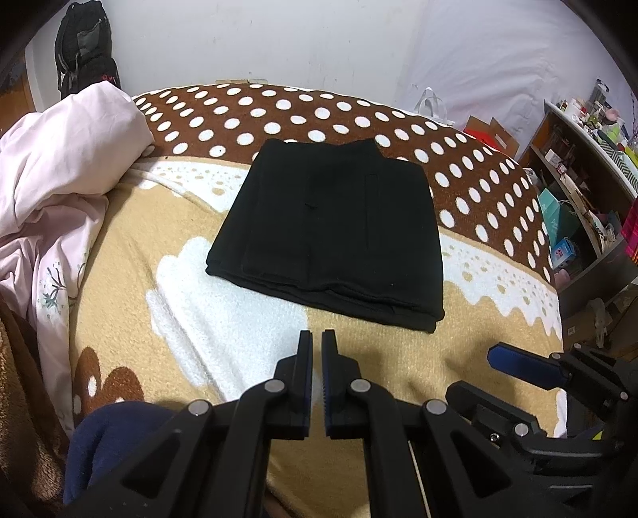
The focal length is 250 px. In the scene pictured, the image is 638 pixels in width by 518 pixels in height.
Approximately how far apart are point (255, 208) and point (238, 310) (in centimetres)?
10.9

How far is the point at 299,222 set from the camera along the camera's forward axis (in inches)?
9.25

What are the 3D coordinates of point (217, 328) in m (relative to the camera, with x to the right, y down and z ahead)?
(-0.088, 0.049, 0.205)

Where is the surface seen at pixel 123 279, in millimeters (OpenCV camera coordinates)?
(-215, 6, 214)

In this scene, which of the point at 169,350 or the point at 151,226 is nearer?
the point at 169,350

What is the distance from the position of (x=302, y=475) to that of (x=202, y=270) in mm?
213

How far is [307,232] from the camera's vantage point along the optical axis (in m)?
0.230

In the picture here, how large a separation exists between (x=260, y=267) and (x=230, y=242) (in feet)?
0.179

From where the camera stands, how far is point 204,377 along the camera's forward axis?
17.8 centimetres

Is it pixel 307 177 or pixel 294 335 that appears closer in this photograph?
pixel 294 335

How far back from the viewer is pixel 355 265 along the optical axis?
0.717 feet

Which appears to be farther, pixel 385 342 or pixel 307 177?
pixel 307 177

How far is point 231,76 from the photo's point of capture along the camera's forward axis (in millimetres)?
809

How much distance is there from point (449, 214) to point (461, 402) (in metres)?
0.274

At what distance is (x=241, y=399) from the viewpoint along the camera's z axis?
7.1 centimetres

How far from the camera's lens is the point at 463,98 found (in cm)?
69.7

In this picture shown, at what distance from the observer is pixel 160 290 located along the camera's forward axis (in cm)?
21.4

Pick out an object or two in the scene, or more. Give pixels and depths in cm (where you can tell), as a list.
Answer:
- black pants (335, 234): 23.2 cm
- pink duvet (60, 175)
- bed blanket (248, 327): 21.1 cm
